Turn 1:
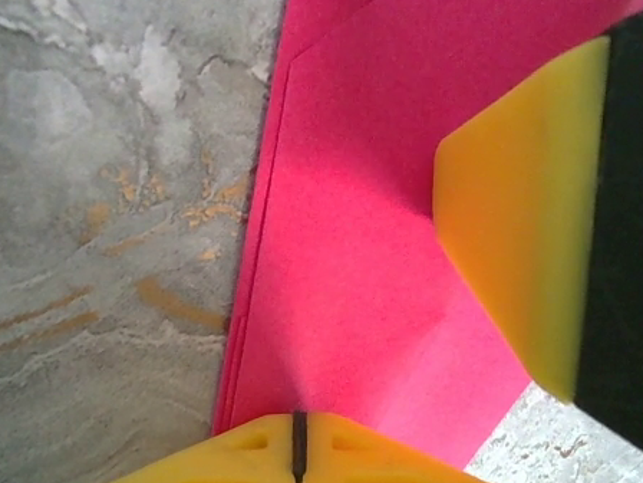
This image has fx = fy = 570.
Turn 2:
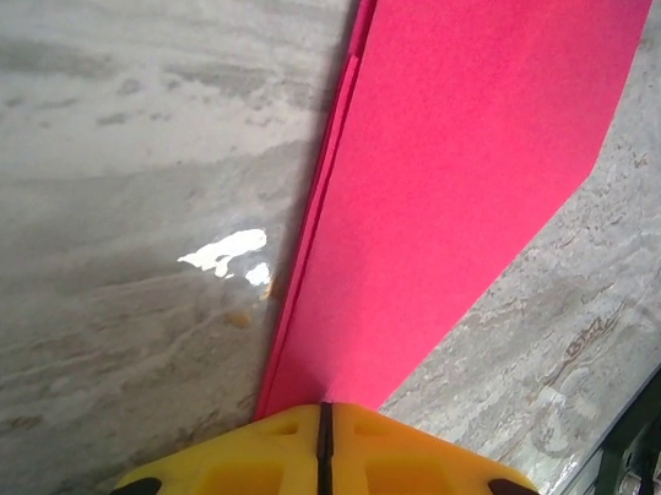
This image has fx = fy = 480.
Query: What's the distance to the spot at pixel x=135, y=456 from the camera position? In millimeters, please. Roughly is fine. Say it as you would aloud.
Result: sixty-nine millimetres
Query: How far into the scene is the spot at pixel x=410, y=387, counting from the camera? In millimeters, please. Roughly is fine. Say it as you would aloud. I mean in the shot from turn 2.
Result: one hundred thirteen millimetres
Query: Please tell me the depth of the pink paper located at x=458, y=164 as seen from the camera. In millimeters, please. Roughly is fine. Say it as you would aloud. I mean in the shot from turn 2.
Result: ninety-seven millimetres
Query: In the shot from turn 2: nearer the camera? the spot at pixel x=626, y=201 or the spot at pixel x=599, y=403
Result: the spot at pixel x=626, y=201
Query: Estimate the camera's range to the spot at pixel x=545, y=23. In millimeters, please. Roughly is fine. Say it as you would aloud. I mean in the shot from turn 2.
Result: one hundred three millimetres
